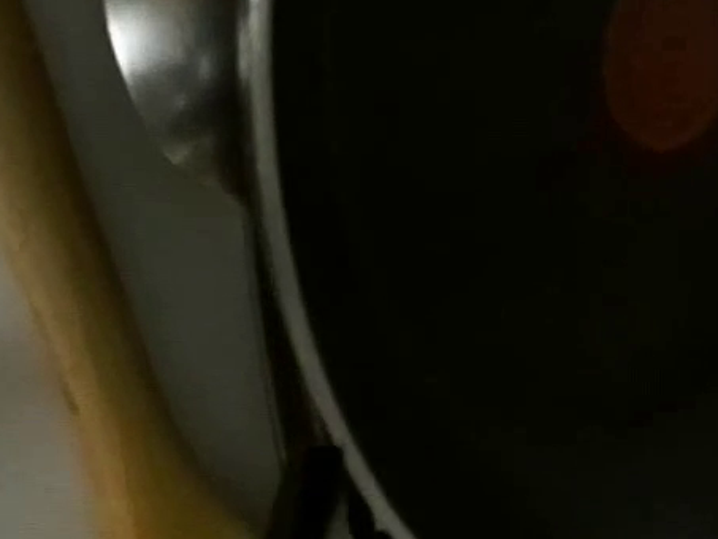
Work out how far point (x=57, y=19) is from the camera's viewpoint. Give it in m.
roughly 0.217 meters

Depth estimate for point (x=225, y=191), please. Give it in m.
roughly 0.239 meters

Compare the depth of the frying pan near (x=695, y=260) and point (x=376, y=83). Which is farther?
the frying pan near (x=695, y=260)

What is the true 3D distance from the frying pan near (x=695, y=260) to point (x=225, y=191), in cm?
roughly 13.1 centimeters

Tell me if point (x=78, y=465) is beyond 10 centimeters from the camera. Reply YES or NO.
YES

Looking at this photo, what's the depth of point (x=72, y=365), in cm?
roughly 22.3 centimeters

